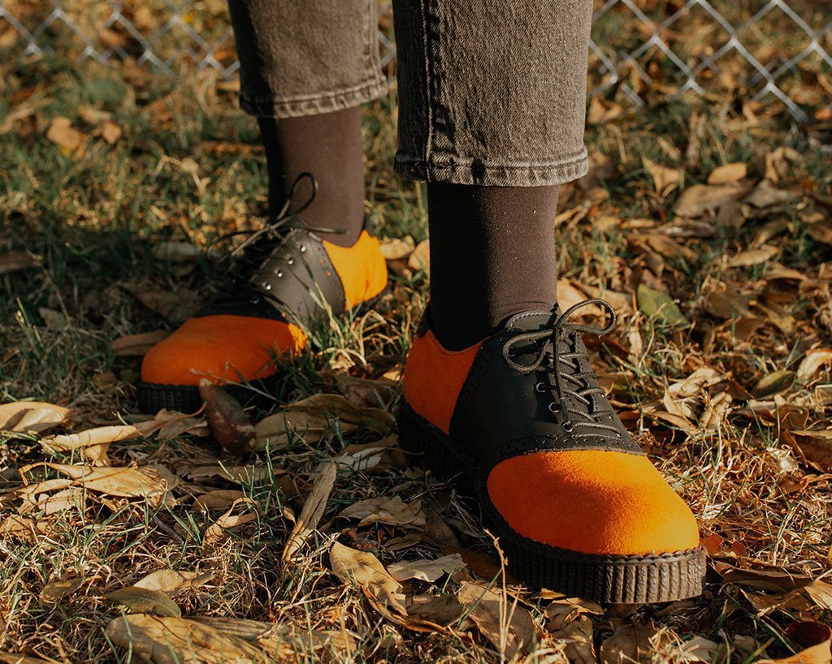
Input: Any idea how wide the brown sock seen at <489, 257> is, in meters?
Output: It measures about 0.086 m.
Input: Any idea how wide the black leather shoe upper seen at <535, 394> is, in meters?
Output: It measures about 0.093 m.
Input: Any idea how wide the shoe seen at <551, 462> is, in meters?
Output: It measures about 0.108 m.
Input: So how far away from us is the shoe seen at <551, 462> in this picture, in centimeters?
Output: Looks like 84.2 cm.
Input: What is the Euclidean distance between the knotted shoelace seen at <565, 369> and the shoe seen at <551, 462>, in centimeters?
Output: About 7.3 cm, straight-line.
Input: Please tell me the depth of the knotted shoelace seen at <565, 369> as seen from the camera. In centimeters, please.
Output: About 88.7 cm.
